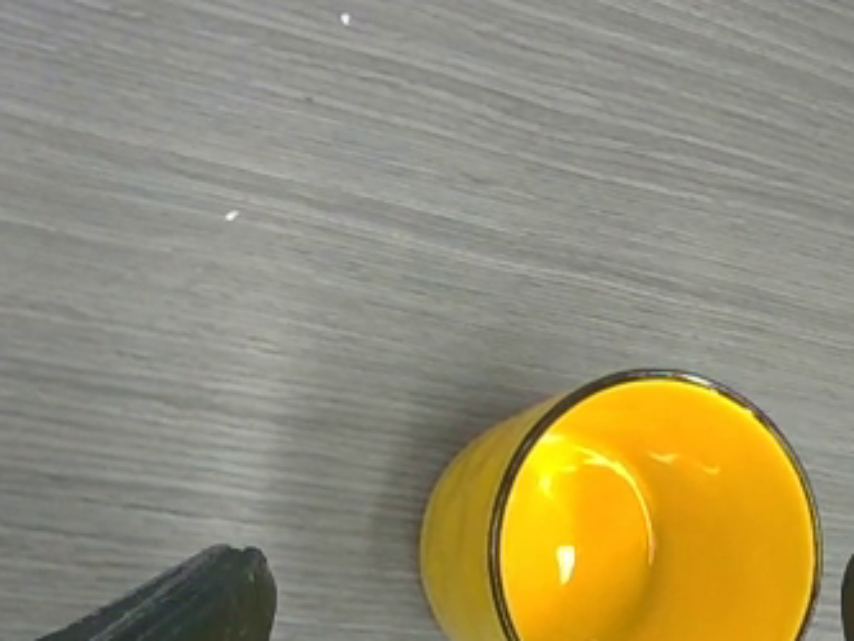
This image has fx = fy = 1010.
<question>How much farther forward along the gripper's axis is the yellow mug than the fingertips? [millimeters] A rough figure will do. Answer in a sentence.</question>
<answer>The yellow mug lies ahead of the gripper tips, along the gripper axis, by 103 mm.</answer>
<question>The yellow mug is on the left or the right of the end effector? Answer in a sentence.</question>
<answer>Relative to the gripper, the yellow mug is on the right.</answer>
